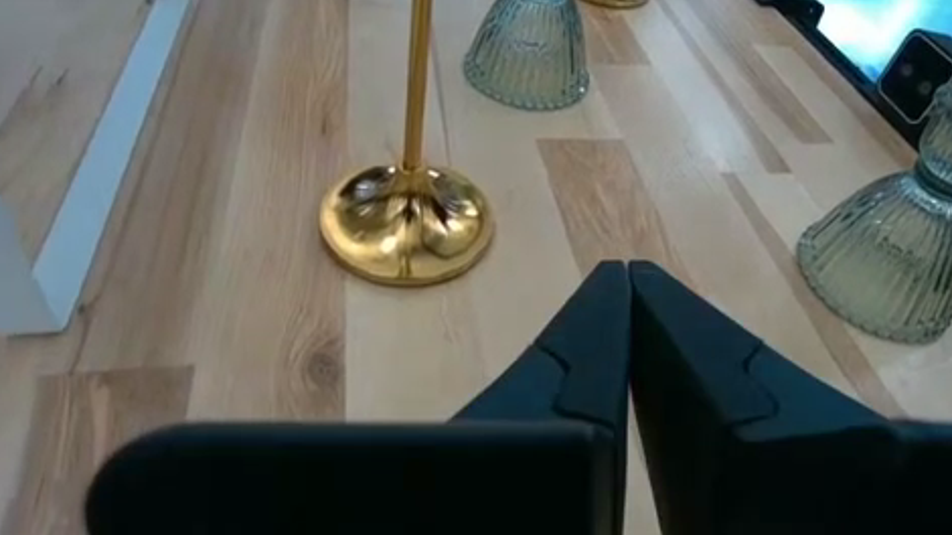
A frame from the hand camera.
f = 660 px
Query: how much further forward from the gripper tips to the gold holder near (406, 217)
A) 5 in B) 11 in
Result: A
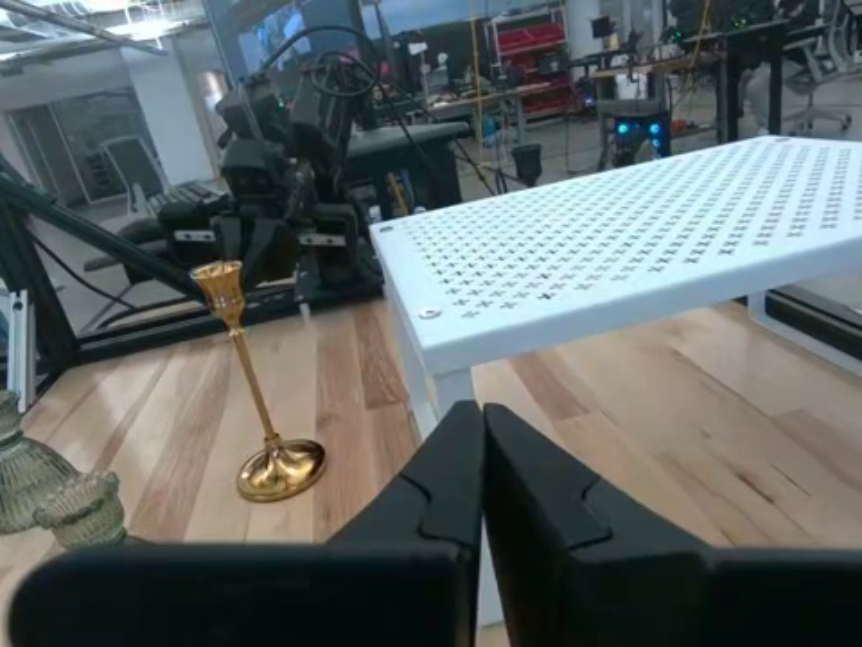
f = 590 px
Query: how much further forward from the gripper tips to the white perforated stand near (543, 266)
A) 3 in B) 7 in C) 30 in D) 14 in
Result: B
